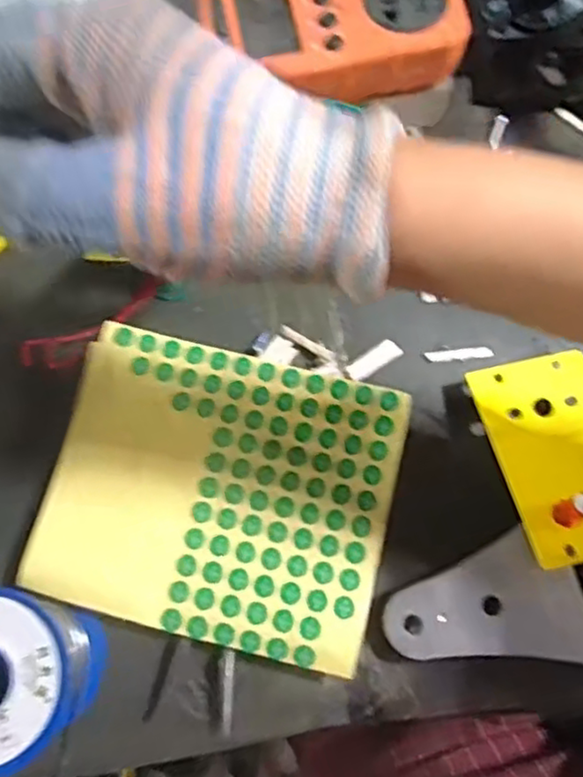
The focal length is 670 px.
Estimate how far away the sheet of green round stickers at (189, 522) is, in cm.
31.2
